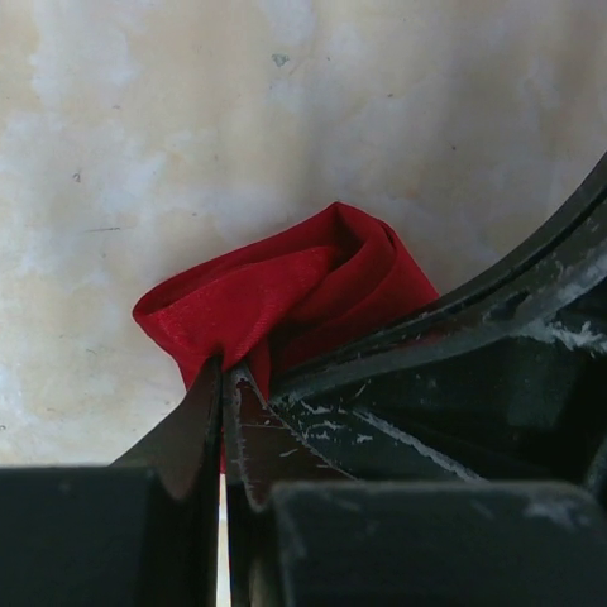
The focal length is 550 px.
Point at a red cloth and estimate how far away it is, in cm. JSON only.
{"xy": [266, 306], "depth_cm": 13.9}
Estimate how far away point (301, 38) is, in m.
0.146
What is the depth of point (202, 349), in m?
0.141
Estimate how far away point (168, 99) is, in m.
0.147
